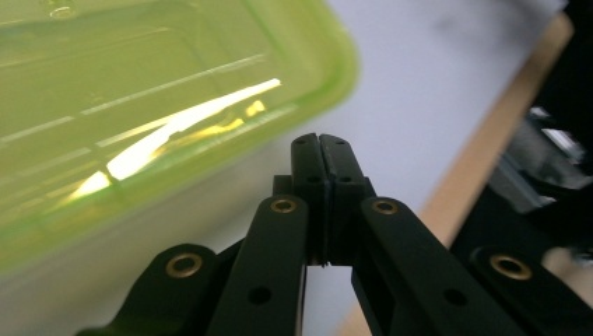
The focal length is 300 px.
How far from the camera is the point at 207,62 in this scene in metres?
0.14

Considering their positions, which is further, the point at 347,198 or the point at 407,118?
the point at 407,118

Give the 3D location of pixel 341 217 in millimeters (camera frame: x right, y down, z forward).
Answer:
(13, 14, 84)

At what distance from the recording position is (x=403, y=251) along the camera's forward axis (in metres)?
0.06

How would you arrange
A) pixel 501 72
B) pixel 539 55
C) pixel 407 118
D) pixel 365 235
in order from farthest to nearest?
pixel 539 55 > pixel 501 72 > pixel 407 118 > pixel 365 235

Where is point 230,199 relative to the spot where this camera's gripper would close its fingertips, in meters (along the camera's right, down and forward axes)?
(-0.032, 0.017, 0.018)

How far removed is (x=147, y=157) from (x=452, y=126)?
16.9 cm

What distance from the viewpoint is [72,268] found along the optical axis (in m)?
0.10

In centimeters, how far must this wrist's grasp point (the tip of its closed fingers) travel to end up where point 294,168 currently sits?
1.8

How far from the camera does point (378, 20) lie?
195 millimetres

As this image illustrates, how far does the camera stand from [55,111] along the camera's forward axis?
113mm

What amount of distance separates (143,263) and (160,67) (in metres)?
0.08

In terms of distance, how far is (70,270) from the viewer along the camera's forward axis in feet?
0.33

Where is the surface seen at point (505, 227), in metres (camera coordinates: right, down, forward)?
(0.212, 0.060, 0.305)

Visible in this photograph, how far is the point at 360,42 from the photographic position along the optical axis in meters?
0.18

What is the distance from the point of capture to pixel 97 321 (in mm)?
97

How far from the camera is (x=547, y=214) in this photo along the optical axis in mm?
372

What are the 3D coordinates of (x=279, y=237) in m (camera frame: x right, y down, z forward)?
(-0.004, 0.015, 0.066)

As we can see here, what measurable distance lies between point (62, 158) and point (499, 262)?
137 mm

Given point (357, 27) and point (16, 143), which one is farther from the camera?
point (357, 27)

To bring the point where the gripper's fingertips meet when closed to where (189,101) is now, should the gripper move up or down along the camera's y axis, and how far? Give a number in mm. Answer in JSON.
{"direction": "up", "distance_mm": 25}

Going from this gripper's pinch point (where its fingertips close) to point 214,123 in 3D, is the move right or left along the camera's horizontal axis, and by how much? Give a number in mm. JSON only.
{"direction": "left", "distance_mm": 41}

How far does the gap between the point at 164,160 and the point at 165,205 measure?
0.061ft

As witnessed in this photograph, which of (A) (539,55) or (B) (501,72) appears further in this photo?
(A) (539,55)

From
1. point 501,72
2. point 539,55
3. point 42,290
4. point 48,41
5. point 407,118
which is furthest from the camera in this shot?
point 539,55

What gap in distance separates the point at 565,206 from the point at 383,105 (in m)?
0.35

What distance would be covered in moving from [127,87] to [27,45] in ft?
0.12
